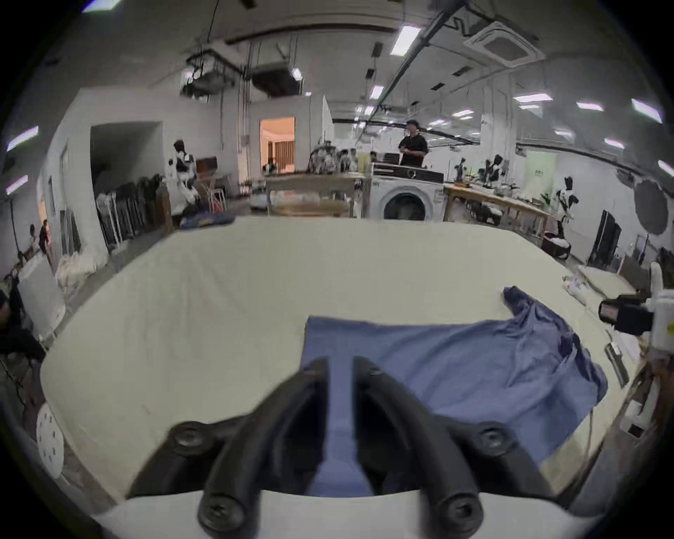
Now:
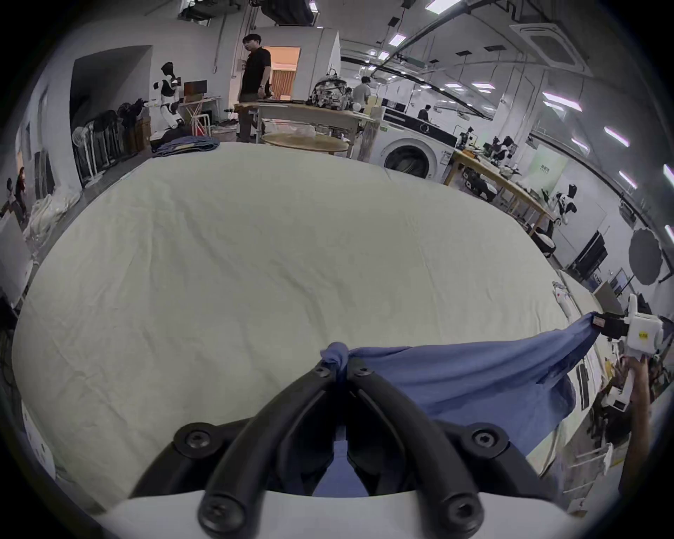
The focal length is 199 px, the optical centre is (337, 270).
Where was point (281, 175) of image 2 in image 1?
[288, 240]
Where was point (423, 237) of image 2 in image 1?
[412, 271]
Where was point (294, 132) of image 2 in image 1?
[301, 200]
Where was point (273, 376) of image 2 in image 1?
[279, 383]
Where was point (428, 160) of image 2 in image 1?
[423, 202]
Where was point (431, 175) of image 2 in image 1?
[428, 216]
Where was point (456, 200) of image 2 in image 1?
[450, 232]
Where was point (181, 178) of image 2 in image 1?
[206, 248]
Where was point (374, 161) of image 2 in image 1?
[372, 215]
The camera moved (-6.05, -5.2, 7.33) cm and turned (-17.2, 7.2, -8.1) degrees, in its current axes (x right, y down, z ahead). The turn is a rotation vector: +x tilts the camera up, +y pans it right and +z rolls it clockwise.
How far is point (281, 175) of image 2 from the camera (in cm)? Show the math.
Same point in image 1: (288, 240)
Lens distortion: too large to triangulate
Estimated depth ≈ 52.4 cm
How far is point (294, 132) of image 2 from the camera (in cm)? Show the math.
Same point in image 1: (301, 200)
Lens distortion: too large to triangulate
Estimated depth ≈ 147.4 cm
